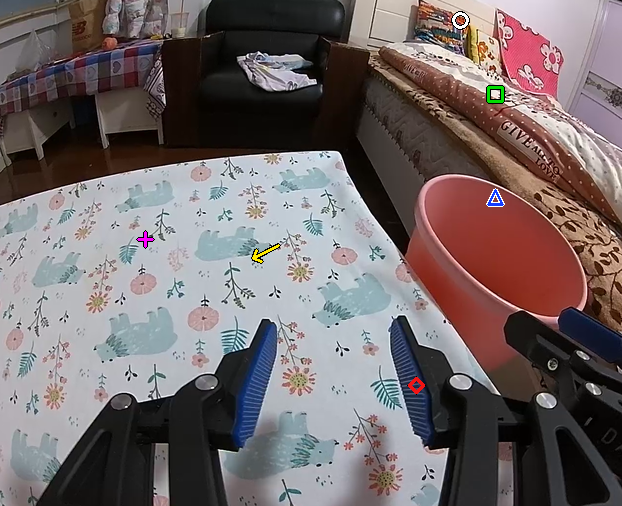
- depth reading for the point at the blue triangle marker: 34.0 centimetres
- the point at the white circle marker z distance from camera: 129.0 centimetres
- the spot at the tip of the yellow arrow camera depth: 24.8 centimetres
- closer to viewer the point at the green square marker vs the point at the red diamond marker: The point at the red diamond marker
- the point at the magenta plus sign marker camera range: 24.6 centimetres
